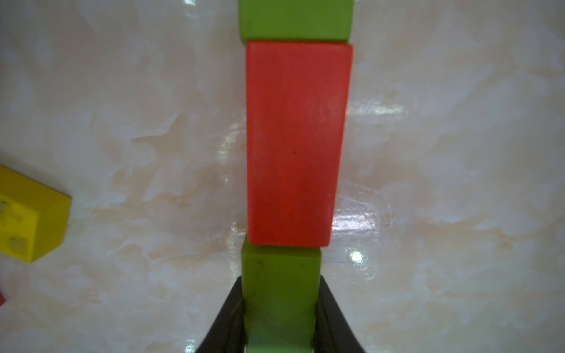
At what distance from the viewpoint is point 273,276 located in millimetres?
72

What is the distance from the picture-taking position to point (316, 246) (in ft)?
0.24

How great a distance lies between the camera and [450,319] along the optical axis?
4.61 inches

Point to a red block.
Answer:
[293,143]

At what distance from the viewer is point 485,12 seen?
73 mm

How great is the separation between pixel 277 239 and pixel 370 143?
0.06m

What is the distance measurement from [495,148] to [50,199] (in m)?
0.20

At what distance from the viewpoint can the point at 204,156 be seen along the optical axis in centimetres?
9.2

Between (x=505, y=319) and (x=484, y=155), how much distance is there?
0.331 feet

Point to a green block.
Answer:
[281,293]

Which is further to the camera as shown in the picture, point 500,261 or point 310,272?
point 500,261

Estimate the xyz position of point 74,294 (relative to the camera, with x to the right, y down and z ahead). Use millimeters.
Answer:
(-123, 69, 119)

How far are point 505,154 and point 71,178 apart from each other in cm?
20.4

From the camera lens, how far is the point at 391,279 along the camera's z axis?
109mm

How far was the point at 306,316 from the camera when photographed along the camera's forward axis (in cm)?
7.6

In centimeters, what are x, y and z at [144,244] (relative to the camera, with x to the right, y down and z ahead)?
(-7.3, 3.6, 10.7)

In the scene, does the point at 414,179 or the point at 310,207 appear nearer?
the point at 310,207

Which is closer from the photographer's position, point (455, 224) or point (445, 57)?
point (445, 57)

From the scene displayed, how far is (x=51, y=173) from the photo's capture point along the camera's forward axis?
3.78 inches
